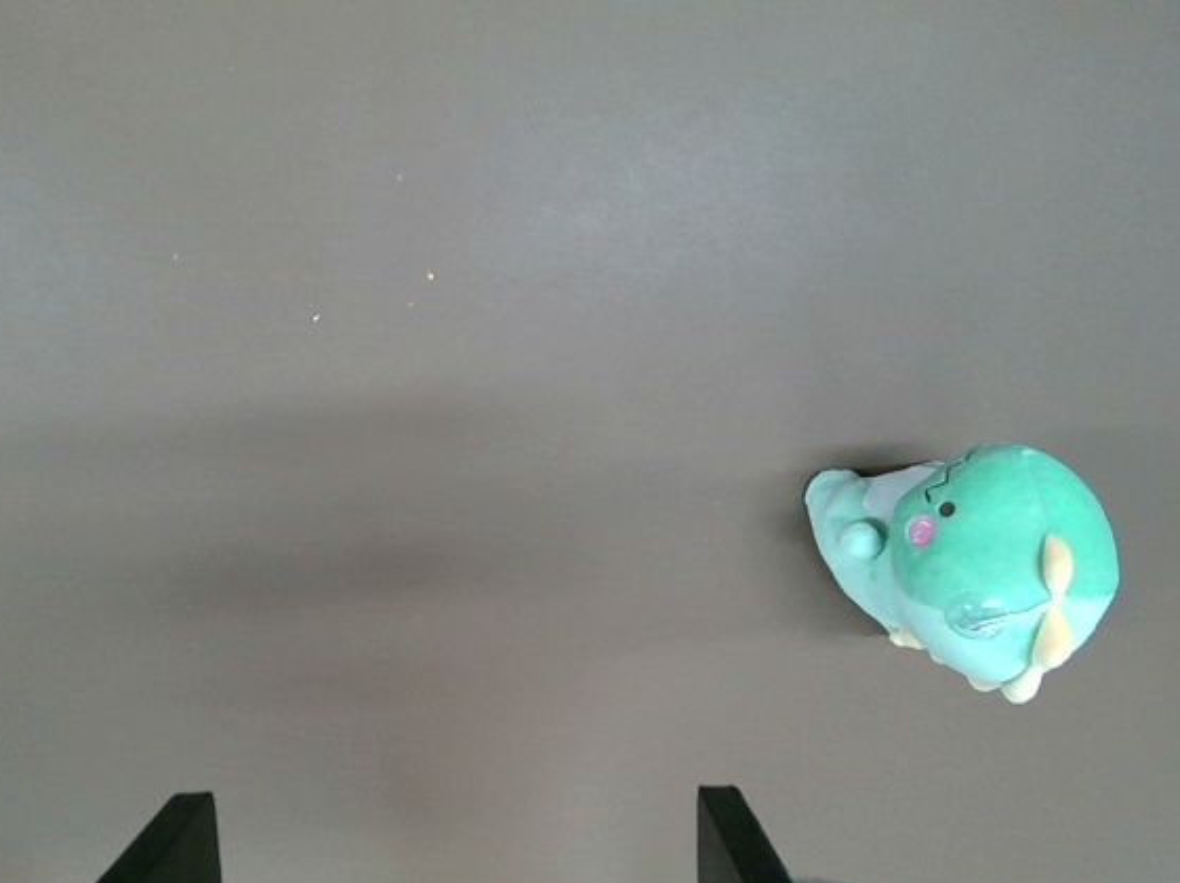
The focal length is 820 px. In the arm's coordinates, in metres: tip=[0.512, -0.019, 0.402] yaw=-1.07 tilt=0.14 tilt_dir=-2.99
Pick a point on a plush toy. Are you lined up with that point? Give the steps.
Plush toy: at (981, 558)
Going straight down, the gripper lands at: (518, 449)
Gap right in the picture ≈ 0.232 m
Gap up in the picture ≈ -0.027 m
Picture right, in the arm's axes = (cos(yaw), sin(yaw)) = (cos(-1.07), sin(-1.07)) = (0.480, -0.877)
Picture up, in the arm's axes = (-sin(yaw), cos(yaw)) = (0.877, 0.480)
Move = gap right · picture right + gap up · picture up = 0.232 · (0.480, -0.877) + (-0.027) · (0.877, 0.480) = (0.088, -0.216) m
New position = tip + move = (0.512, -0.019) + (0.088, -0.216) = (0.600, -0.235) m
Length of the move = √(0.088² + (-0.216)²) = 0.233 m
Lined up (within 0.02 m)? 0.233 ≥ 0.02, so no
